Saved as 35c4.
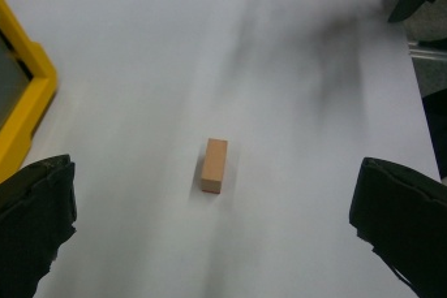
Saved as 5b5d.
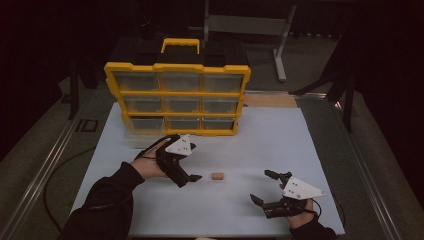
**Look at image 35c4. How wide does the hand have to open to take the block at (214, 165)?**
Around 1.8 centimetres, I'd say.

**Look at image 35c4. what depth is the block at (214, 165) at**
Depth: 20.7 centimetres.

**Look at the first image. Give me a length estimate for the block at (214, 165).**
I'd say 4.0 centimetres.

